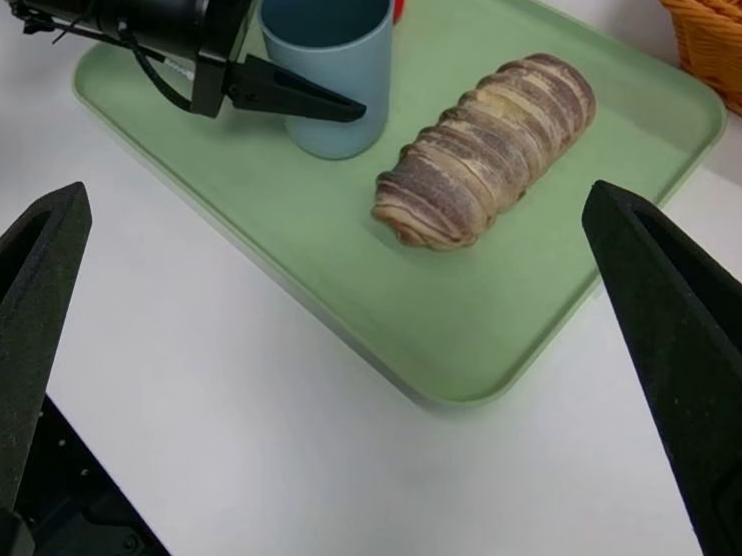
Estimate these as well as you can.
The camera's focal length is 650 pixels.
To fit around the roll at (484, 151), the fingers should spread 0.068 m.
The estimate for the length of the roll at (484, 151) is 0.149 m.
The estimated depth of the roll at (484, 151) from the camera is 0.360 m.
